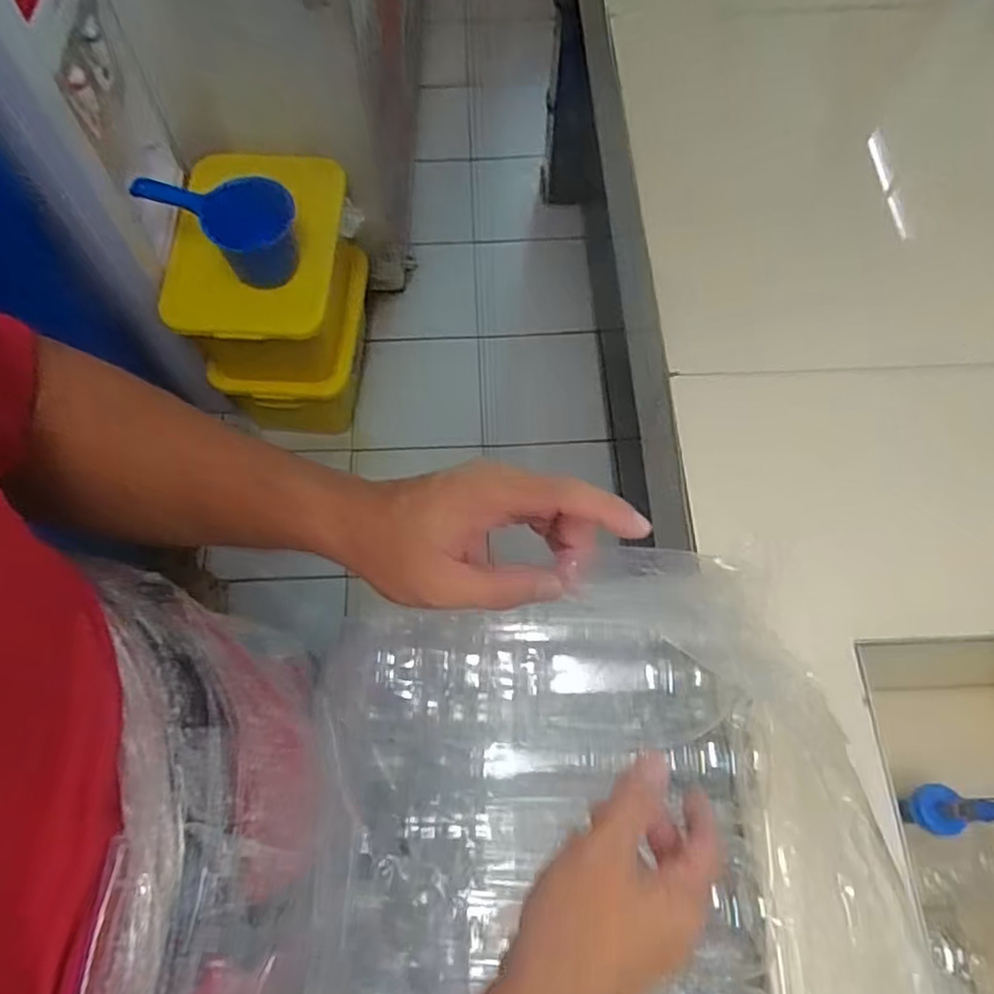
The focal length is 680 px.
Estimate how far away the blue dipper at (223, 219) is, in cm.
114.0
